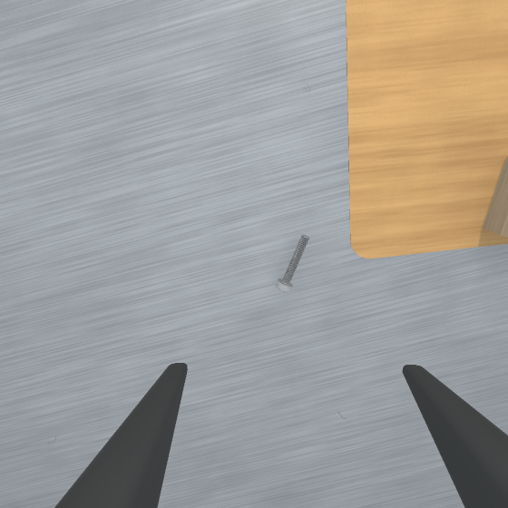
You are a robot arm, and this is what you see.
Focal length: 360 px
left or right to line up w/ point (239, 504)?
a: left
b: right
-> a
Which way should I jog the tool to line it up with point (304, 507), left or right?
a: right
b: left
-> a
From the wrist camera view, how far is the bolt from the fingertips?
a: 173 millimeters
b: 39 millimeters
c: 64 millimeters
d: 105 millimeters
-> d
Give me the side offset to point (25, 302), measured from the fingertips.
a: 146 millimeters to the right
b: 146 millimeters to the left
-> b
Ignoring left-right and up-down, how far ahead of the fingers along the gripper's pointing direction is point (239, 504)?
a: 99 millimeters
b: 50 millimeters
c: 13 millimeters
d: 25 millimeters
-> a
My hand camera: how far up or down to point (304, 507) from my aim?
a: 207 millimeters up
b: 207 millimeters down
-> b
